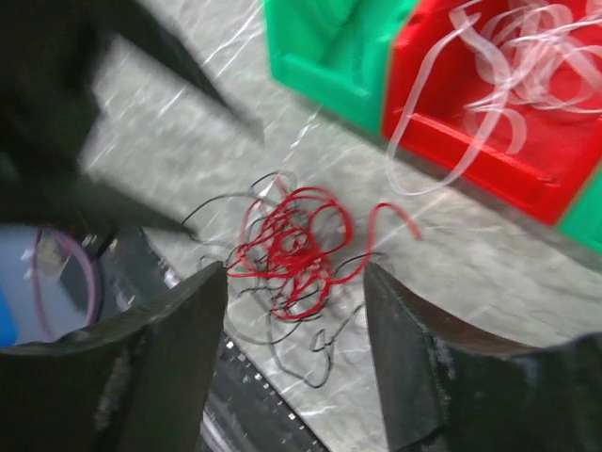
* **the adjoining green tray at (329, 46) left-right relation to gripper:** right
* **the red tray at (538, 179) left or right of hand:** right
* **fingertips to the adjoining green tray at (329, 46) along approach axis (meters):** 0.248
* **distance camera to the red tray at (538, 179) (meters):** 0.189
